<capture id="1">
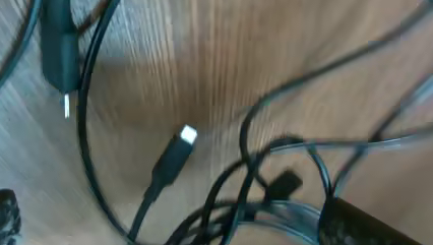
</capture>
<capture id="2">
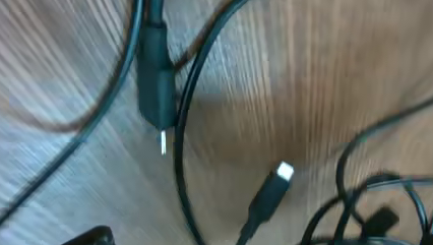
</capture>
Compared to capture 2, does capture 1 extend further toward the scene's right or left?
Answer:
right
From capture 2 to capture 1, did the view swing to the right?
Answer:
yes
